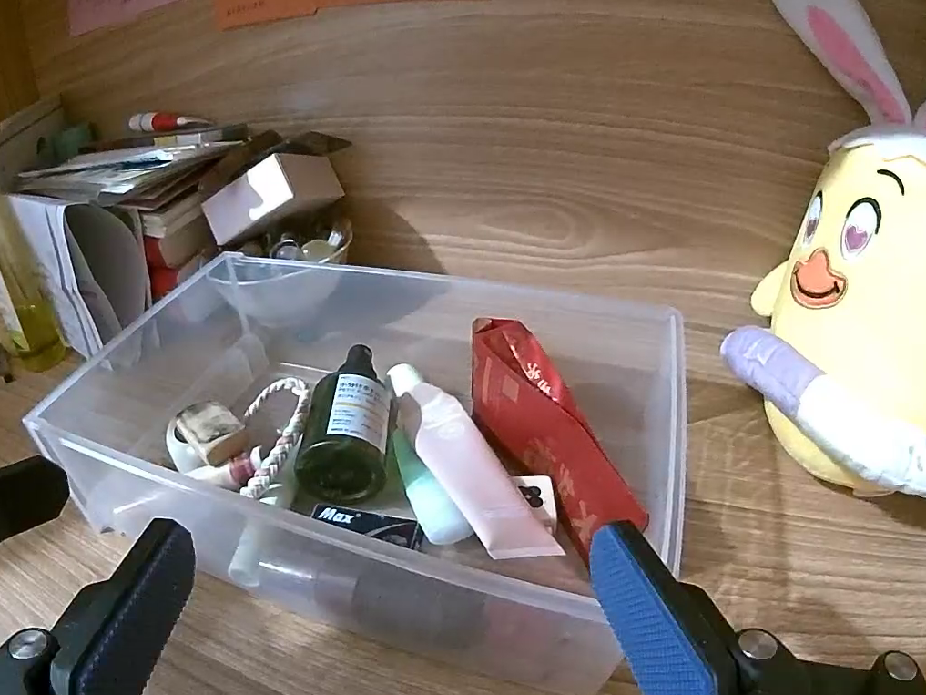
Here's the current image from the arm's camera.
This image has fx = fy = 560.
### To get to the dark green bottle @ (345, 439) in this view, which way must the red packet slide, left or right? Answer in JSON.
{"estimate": "left"}

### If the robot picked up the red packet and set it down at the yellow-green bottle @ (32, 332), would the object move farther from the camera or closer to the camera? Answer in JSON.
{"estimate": "farther"}

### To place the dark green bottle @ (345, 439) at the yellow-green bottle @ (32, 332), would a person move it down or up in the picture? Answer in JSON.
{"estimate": "up"}

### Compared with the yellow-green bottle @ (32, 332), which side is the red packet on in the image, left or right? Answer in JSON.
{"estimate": "right"}

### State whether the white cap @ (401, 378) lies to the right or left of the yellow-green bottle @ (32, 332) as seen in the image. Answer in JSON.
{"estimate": "right"}

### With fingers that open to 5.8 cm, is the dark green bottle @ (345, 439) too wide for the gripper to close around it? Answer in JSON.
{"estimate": false}

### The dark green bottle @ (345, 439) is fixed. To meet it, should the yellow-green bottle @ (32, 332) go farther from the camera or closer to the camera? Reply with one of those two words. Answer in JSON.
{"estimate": "closer"}

